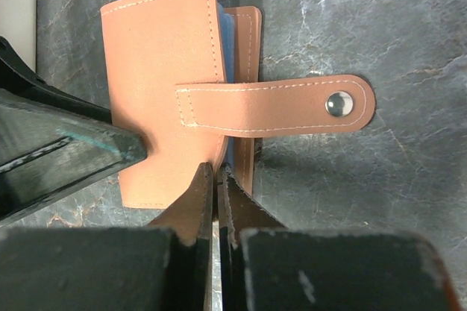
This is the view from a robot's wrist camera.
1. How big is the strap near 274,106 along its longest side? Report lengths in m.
It's 0.080 m long.
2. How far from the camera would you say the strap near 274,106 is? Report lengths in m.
It's about 0.126 m away.
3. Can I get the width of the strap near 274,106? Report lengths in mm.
My estimate is 21 mm.
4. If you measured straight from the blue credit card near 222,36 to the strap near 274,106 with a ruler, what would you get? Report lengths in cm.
About 3.8 cm.
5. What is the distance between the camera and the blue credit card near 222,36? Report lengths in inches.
It's roughly 5.4 in from the lens.
